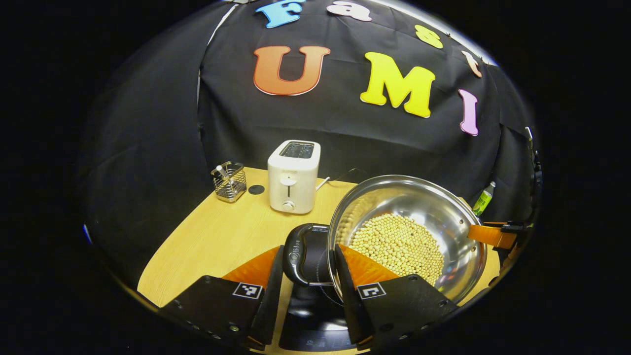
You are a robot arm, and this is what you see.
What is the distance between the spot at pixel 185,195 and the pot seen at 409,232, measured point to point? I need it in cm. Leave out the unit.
79.6
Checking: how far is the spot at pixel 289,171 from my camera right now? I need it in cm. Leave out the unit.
33.0
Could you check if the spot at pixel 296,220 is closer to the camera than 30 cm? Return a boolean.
False
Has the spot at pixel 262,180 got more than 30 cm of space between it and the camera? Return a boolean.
True
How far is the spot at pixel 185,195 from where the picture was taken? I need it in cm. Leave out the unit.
52.5
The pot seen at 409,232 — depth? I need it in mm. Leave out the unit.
205
